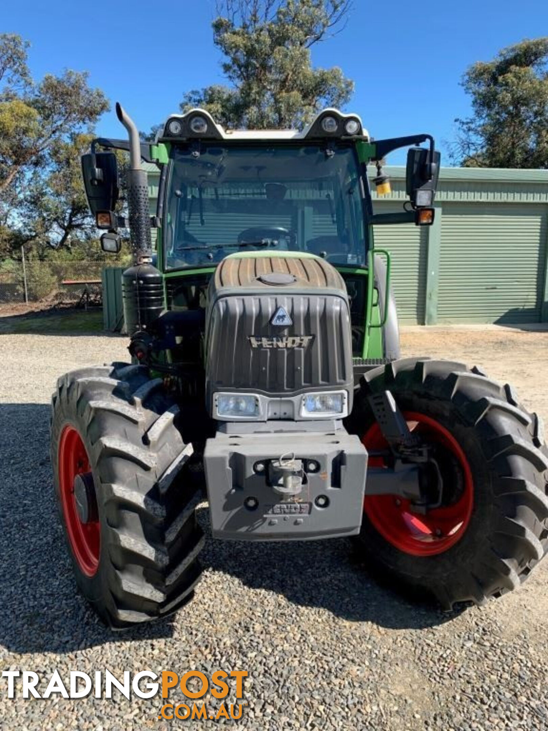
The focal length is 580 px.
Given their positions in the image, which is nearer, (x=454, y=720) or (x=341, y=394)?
(x=454, y=720)

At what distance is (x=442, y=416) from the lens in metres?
2.80

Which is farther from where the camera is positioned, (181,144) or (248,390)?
(181,144)

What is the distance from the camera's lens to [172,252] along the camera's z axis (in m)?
3.84

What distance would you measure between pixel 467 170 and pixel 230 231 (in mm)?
12309

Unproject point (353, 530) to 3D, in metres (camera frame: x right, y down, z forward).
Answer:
(0.34, 0.71, 2.49)

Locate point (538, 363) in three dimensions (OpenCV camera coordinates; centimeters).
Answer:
(466, -3, 1019)

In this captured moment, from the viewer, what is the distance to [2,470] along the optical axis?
4.94 m

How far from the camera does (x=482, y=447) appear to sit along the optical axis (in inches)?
104

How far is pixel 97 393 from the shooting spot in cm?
269

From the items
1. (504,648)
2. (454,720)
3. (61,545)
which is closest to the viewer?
(454,720)

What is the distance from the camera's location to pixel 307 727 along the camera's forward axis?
218 centimetres

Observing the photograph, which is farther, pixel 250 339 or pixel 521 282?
pixel 521 282

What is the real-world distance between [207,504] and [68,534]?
1104 mm

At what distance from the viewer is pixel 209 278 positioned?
367cm

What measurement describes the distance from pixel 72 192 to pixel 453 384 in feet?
68.2

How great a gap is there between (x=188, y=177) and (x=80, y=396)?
1.85 meters

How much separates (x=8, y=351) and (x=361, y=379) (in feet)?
33.7

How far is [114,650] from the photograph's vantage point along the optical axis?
2625 millimetres

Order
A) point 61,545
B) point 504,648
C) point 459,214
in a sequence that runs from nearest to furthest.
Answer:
point 504,648 < point 61,545 < point 459,214

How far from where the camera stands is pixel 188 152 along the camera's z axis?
12.5ft

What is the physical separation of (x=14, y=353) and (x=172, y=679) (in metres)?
10.3

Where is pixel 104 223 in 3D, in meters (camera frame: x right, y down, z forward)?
(-1.12, -0.94, 3.82)
